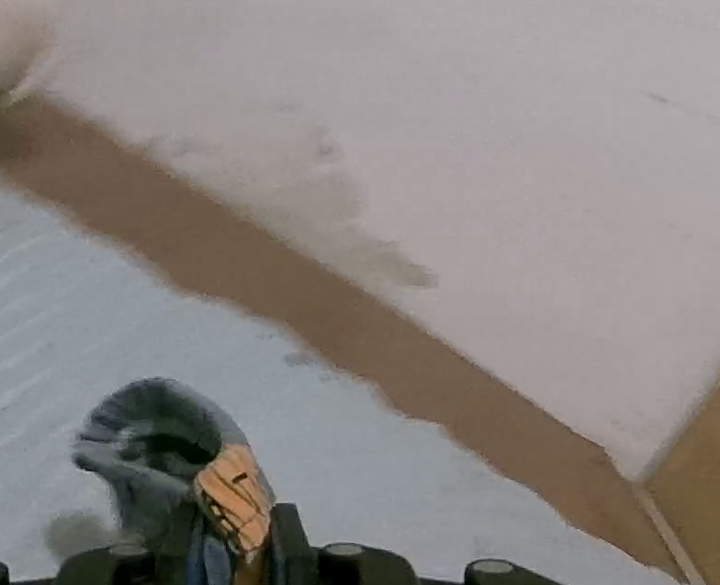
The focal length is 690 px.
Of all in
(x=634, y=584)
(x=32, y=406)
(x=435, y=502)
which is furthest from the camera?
(x=634, y=584)

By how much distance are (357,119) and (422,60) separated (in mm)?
195

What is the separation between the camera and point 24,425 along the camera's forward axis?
1.112 ft

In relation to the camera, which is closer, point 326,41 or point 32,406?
point 32,406

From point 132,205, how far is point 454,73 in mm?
760

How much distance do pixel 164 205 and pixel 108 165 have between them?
5.60 inches

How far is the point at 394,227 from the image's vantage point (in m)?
1.482

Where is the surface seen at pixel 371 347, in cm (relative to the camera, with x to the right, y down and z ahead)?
(1.9, 8.9, 111.2)

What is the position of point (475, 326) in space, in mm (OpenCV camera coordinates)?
(260, 73, 1526)

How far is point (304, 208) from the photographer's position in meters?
1.472

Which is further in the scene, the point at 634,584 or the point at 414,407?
the point at 414,407

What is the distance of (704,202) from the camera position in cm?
147.1

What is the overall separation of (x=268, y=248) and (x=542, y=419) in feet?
2.251

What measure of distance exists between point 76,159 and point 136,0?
0.511 m

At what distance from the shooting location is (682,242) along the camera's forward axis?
1490 millimetres

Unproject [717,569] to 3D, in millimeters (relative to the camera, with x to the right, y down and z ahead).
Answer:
(753, 529, 1175)

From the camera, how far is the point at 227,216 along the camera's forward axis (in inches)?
51.61

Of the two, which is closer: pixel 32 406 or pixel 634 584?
pixel 32 406

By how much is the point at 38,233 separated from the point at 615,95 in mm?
1286

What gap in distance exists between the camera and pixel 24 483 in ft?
0.978

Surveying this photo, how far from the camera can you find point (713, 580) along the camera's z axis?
45.90 inches

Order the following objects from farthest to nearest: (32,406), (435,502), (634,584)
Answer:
(634,584), (435,502), (32,406)

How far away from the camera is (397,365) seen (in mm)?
1099
